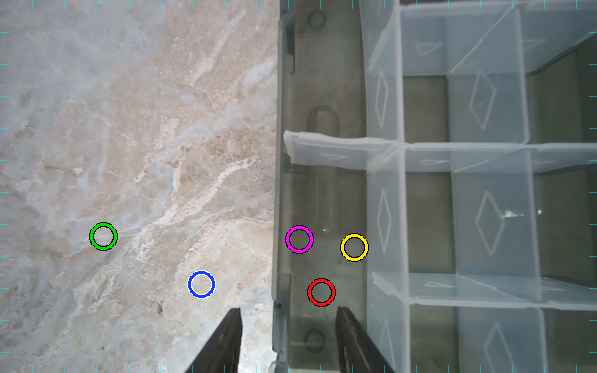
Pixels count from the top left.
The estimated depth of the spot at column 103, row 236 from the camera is 17 centimeters.
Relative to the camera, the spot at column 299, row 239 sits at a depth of 16 centimeters.
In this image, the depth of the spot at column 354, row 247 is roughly 16 centimeters.
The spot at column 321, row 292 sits 16 centimeters from the camera.
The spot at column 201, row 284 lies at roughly 16 centimeters from the camera.
